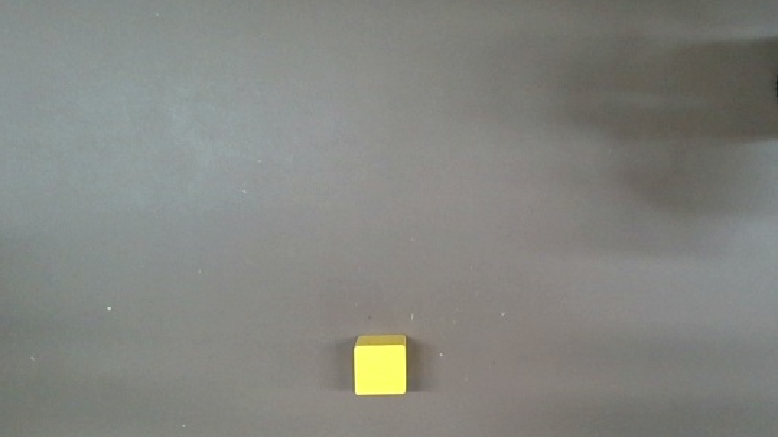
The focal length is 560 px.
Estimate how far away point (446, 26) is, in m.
0.55
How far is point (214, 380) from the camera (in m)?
0.60
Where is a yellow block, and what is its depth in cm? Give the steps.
Location: (380, 355)
Opposite edges: (354, 364), (406, 364)
Apparent size = 406 − 354 = 52 px
True size ≈ 5.0 cm
Distance = focal length × true size ÷ apparent size = 560 × 5.0 ÷ 52 = 53.8 cm
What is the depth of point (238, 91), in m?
0.56
